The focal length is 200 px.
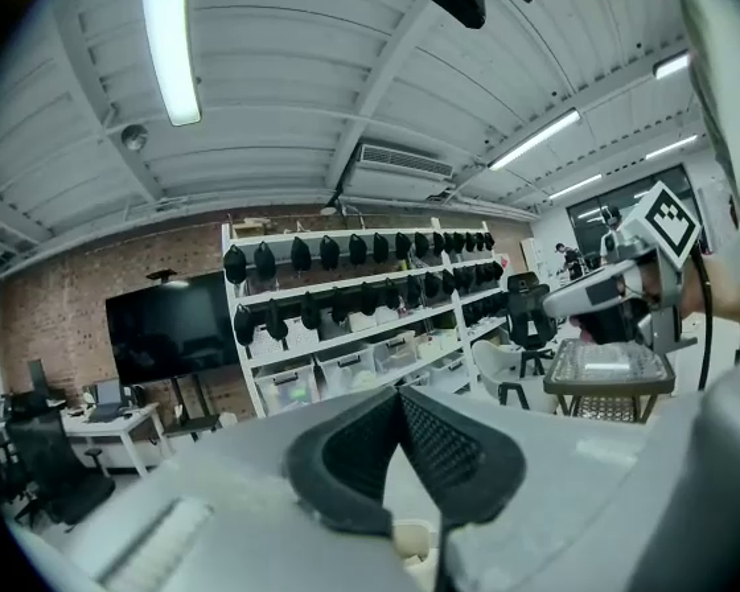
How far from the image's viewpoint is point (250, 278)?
1.813 meters

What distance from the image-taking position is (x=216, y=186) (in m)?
1.816

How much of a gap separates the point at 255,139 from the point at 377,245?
1481mm

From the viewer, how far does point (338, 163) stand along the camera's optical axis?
1755 mm

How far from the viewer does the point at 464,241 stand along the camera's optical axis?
2.028 metres

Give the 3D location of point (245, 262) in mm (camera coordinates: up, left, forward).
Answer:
(218, 850, 1244)

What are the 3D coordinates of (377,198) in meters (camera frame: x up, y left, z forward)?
(1.194, -0.075, 2.286)

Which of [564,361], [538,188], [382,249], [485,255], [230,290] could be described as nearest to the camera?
[564,361]

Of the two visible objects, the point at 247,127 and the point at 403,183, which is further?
the point at 403,183

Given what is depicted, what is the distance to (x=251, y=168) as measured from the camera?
1.729 m

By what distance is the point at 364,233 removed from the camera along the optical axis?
5.306ft

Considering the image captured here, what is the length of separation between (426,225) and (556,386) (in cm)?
251.0

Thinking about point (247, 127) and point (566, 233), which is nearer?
point (247, 127)

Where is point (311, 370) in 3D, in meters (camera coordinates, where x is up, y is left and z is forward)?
(-0.526, 0.417, 1.357)

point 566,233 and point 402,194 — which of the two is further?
point 566,233

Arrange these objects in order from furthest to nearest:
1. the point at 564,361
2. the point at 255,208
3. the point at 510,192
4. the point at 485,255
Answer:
the point at 510,192 → the point at 485,255 → the point at 255,208 → the point at 564,361

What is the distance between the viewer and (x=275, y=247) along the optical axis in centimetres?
148.3

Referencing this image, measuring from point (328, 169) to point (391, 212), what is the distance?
3.161 ft

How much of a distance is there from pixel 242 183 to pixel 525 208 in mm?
5525

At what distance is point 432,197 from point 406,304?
1829 mm

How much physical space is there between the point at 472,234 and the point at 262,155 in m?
2.440

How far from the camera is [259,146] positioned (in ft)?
4.821

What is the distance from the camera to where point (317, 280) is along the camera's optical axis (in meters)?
2.038
